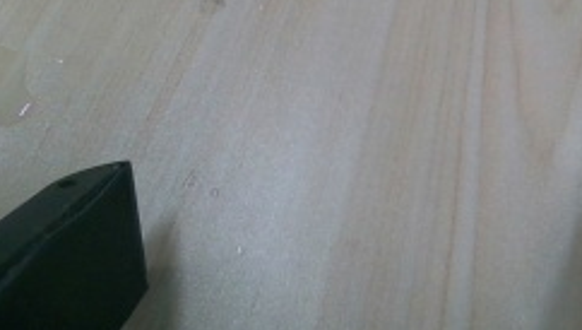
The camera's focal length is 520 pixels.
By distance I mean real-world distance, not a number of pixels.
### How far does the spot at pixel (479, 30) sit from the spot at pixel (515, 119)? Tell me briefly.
About 2.5 cm apart.

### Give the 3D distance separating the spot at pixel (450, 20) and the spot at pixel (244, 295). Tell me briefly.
About 7.7 cm.

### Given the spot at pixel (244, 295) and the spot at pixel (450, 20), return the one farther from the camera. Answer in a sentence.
The spot at pixel (450, 20) sits farther back.

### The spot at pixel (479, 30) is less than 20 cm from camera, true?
yes

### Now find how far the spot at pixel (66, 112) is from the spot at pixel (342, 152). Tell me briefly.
Just about 6.0 cm.

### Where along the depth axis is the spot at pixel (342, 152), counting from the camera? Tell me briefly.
10.6 cm, roughly.

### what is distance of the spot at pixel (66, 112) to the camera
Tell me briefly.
Depth: 11.6 cm.

